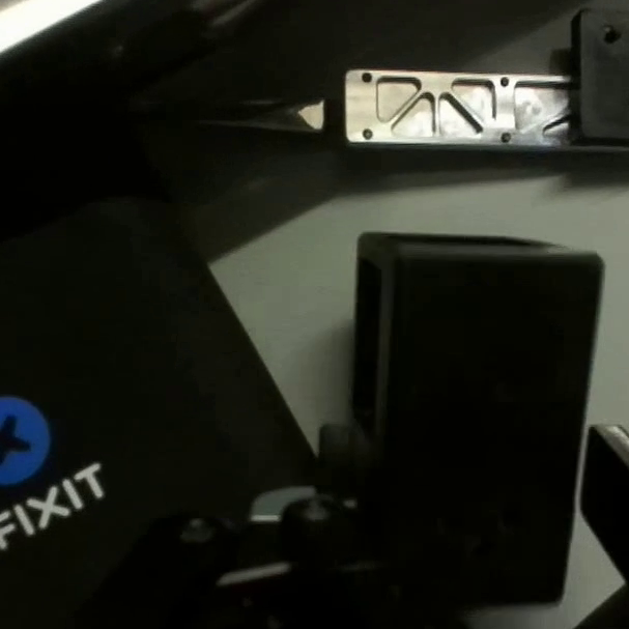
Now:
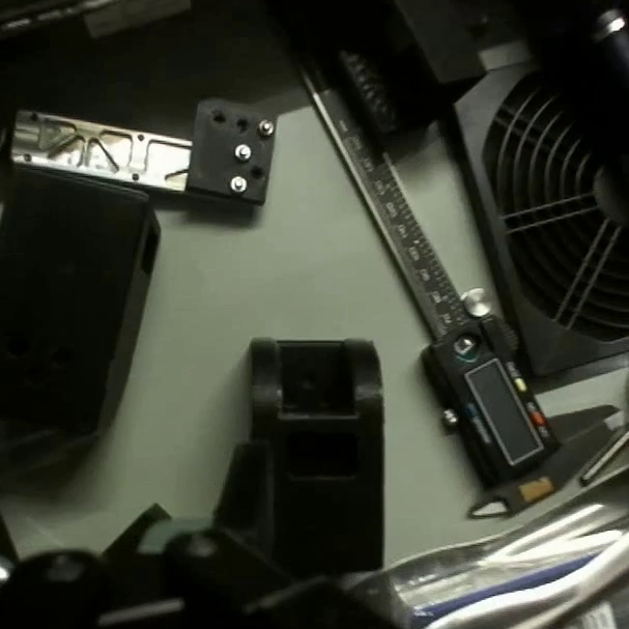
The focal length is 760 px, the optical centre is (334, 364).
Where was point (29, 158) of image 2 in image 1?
[369, 134]
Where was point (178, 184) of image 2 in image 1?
[560, 138]
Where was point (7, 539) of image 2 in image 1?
out of view
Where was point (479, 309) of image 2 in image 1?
out of view
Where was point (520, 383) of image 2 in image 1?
out of view
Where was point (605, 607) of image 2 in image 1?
out of view
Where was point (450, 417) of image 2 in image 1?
out of view
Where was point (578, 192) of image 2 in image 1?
out of view
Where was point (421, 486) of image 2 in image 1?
out of view
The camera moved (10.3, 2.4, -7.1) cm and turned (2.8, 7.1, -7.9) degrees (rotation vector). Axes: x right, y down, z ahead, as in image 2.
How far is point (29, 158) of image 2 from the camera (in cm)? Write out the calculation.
Same point in image 1: (369, 134)
Lens distortion: small
With the camera's turn undone = (369, 134) rotated by (-2.8, -7.1, 7.9) degrees = (303, 174)
Disparity in x = 303 − 29 = 274 px
Pixels from centre = 303 − 334 = -31 px
Depth = (focal length × move right − pixels from centre × move ahead) ÷ disparity = (760 × 10.3 − (-31) × (-7.1)) ÷ 274 = (7828 − 220.1) ÷ 274 = 7607.9 ÷ 274 = 27.8 cm
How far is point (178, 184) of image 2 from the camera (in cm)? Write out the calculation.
Same point in image 1: (560, 138)
Lens distortion: small
With the camera's turn undone = (560, 138) rotated by (-2.8, -7.1, 7.9) degrees = (484, 209)
Disparity in x = 484 − 178 = 306 px
Pixels from centre = 484 − 334 = 150 px
Depth = (focal length × move right − pixels from centre × move ahead) ÷ disparity = (760 × 10.3 − 150 × (-7.1)) ÷ 306 = (7828 − (-1065)) ÷ 306 = 8893 ÷ 306 = 29.1 cm
